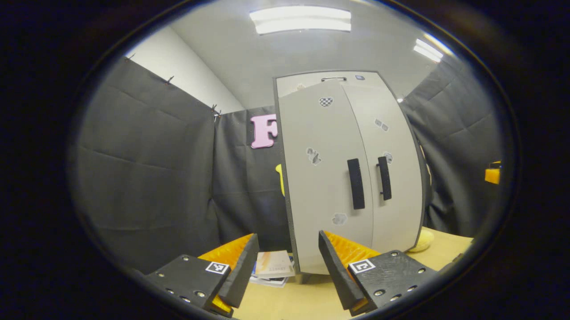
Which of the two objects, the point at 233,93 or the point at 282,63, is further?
the point at 233,93

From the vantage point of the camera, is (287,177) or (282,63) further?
(282,63)

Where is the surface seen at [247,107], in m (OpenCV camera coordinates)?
(-0.862, -1.440, 2.986)

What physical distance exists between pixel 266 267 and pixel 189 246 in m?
0.52

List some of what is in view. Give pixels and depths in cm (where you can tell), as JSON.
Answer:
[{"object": "book", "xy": [272, 266], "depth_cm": 53.3}, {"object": "plain white wall", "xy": [178, 66]}]

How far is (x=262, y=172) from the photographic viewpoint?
104.5cm

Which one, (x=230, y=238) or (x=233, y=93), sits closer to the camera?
(x=230, y=238)

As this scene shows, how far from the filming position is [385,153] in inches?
15.49

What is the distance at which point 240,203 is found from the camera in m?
0.97

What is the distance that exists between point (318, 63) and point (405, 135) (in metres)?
2.26

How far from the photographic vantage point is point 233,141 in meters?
1.14

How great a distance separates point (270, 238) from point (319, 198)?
712mm

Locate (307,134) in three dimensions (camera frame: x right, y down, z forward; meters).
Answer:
(0.077, -0.108, 0.480)

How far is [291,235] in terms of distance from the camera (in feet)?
1.49

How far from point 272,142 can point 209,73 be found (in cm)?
197.7

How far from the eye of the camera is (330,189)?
42.6cm

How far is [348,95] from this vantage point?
457 mm

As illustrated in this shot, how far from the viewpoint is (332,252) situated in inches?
3.62
